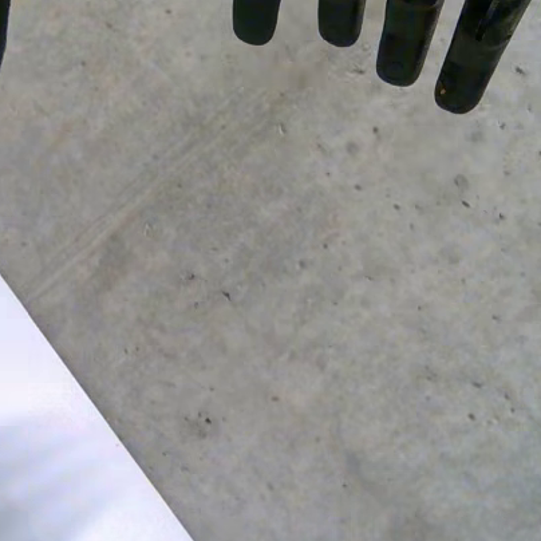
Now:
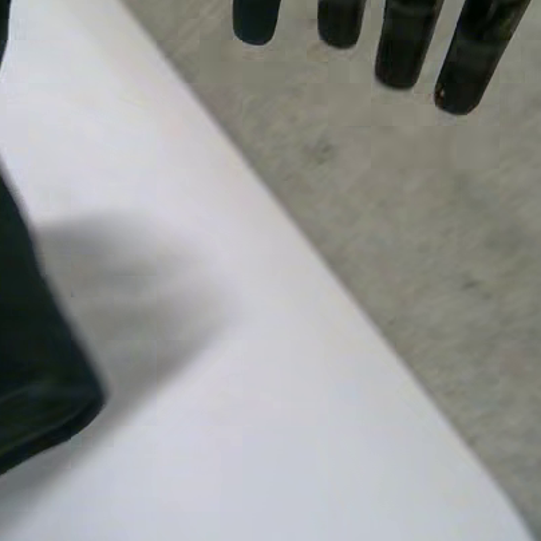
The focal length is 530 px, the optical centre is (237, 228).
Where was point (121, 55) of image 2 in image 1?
out of view
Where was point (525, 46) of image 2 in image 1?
[405, 315]
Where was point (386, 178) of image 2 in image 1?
[274, 456]
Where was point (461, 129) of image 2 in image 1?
[350, 401]
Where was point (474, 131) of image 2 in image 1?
[364, 404]
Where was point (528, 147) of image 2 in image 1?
[421, 423]
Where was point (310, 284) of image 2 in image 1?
out of view
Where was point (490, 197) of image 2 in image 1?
[389, 479]
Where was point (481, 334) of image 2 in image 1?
out of view
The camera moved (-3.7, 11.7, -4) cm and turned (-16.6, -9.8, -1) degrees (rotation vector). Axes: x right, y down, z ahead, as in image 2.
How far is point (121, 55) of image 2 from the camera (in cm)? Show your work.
Same point in image 1: out of view, so can't triangulate
Estimated depth ~ 52.8 cm
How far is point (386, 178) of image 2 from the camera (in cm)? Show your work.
Same point in image 1: (274, 456)
Lens distortion: small
Corrected for the turn = (274, 456) rotated by (16.6, 9.8, 1) degrees = (359, 294)
Disparity in y = 294 - 178 = 116 px
Pixels from centre = 294 - 228 = 66 px
Depth = (focal length * move down - pixels from centre * move ahead) / disparity = (530 * 11.7 - 66 * (-4)) / 116 = (6201 - (-264)) / 116 = 6465 / 116 = 55.7 cm
